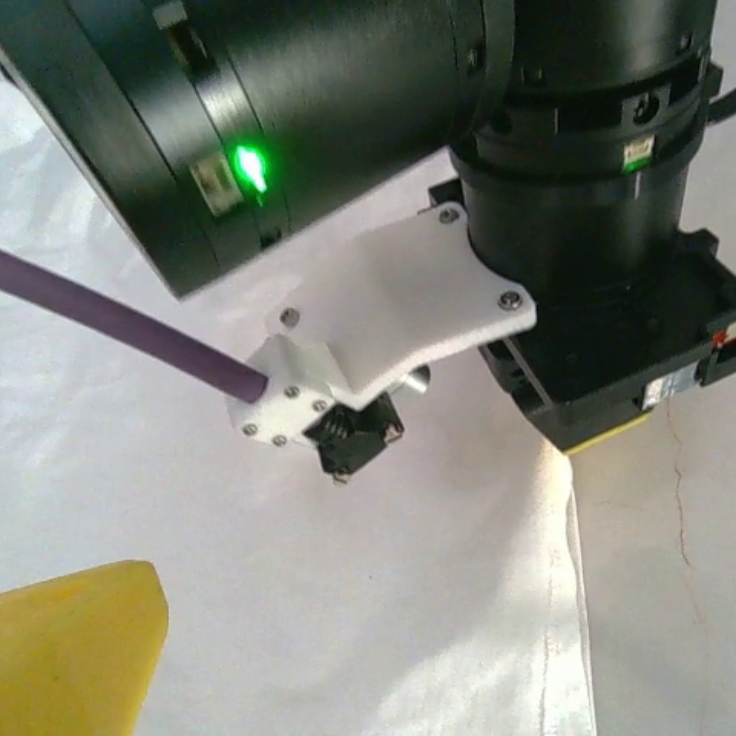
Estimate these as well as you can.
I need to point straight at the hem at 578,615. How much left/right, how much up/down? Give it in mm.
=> About 48 millimeters to the right and 121 millimeters down.
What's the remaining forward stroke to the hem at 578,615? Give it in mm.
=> About 104 millimeters, forward only.
